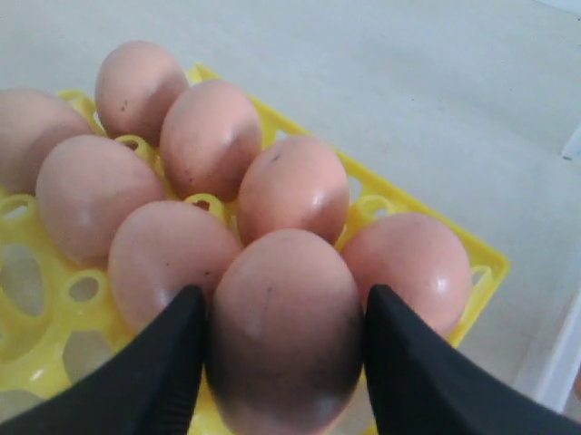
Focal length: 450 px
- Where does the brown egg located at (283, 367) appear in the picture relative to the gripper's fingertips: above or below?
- Below
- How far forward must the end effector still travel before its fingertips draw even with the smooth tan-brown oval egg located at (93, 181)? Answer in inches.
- Approximately 1.6 inches
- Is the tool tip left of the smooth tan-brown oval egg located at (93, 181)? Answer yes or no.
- No
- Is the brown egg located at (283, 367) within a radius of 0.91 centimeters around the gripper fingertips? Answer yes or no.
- No
